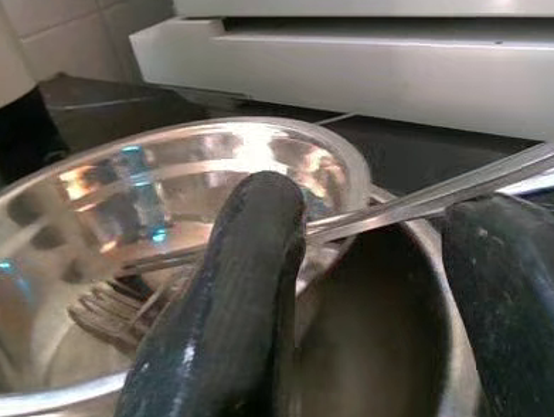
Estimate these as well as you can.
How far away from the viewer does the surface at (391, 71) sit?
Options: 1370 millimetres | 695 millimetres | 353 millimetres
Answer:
353 millimetres
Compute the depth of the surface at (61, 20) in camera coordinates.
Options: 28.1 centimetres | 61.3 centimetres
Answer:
61.3 centimetres
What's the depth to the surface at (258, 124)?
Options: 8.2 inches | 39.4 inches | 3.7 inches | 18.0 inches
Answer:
8.2 inches
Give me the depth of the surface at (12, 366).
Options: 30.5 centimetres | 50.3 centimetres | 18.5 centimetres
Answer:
18.5 centimetres
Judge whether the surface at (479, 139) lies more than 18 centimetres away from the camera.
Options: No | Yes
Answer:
Yes
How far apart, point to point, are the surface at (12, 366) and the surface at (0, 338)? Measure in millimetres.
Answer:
10 millimetres
